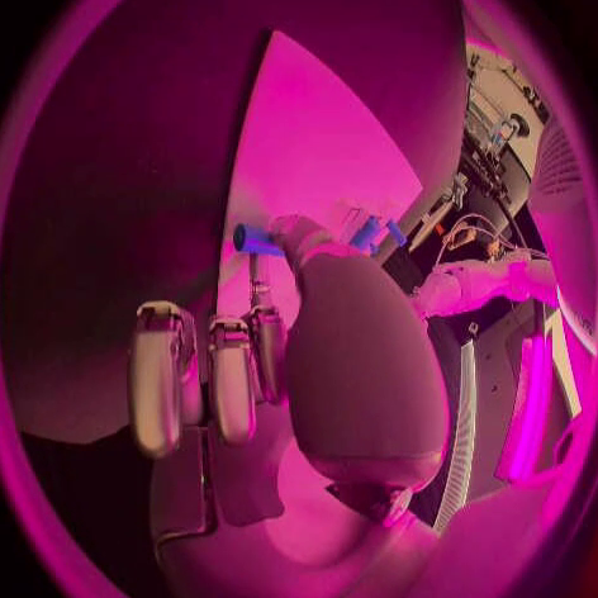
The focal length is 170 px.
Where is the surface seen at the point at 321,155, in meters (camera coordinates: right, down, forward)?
(0.016, -0.080, 0.101)

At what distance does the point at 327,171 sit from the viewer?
11.7cm

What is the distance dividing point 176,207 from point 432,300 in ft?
1.686

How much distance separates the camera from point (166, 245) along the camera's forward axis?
8.1 centimetres

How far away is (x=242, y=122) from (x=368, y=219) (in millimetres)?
156

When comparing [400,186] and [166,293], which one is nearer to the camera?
[166,293]

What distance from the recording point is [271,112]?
63mm

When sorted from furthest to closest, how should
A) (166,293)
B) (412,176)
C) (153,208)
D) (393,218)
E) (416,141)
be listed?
1. (393,218)
2. (412,176)
3. (416,141)
4. (166,293)
5. (153,208)

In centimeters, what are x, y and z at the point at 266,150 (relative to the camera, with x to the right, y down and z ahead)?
(-1.7, -6.5, 7.8)

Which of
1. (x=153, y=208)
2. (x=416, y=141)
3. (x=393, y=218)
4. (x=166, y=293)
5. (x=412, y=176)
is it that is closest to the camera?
(x=153, y=208)

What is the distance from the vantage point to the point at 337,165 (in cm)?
11.7

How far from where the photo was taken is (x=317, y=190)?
0.416 feet

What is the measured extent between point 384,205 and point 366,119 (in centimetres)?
15.4

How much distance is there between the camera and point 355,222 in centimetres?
17.4

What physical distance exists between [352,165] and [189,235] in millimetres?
135

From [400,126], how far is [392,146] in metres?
0.020

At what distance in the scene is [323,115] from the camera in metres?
0.079

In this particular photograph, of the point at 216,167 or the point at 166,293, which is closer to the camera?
the point at 216,167

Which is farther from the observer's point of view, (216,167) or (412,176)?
(412,176)

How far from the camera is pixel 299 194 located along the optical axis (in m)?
0.119

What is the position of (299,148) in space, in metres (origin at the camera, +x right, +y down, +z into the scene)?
(0.001, -0.074, 0.089)

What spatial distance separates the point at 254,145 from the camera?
0.236 feet

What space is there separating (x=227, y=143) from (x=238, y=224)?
0.142ft
